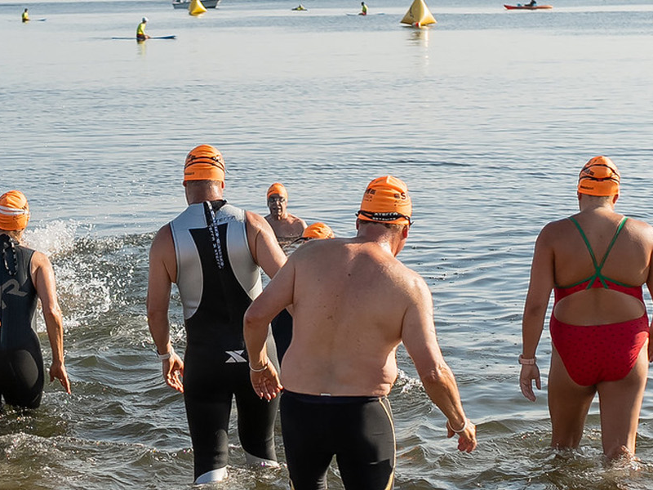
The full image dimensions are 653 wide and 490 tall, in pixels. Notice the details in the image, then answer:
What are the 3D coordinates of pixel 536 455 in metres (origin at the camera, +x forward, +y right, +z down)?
(7.76, 1.20, 1.21)

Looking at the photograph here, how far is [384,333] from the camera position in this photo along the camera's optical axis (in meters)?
5.00

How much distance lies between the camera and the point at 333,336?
503 centimetres

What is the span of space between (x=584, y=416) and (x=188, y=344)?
6.80ft

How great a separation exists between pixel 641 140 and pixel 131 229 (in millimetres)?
11791

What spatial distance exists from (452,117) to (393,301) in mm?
24649

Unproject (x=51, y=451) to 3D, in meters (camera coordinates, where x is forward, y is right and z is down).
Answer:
(7.86, -1.65, 1.23)

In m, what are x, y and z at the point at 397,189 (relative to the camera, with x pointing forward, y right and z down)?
(5.05, 0.26, -0.21)

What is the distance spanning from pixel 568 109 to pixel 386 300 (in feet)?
86.3

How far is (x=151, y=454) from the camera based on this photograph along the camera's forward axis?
789cm

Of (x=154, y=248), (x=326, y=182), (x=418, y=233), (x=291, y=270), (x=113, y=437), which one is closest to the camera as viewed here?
(x=291, y=270)

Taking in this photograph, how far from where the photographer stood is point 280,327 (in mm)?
7093

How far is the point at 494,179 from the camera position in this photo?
1982 cm

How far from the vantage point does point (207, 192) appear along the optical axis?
621 cm

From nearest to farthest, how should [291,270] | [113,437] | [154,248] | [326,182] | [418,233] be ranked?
1. [291,270]
2. [154,248]
3. [113,437]
4. [418,233]
5. [326,182]

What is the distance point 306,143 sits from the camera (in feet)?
80.2

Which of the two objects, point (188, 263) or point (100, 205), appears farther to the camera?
point (100, 205)

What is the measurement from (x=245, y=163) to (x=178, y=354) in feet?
38.0

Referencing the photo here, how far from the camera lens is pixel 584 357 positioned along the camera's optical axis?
6257mm

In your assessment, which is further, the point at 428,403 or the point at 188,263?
the point at 428,403

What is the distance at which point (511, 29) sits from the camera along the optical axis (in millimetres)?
74880

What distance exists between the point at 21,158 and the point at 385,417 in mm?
18700

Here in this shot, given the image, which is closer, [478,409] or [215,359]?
[215,359]
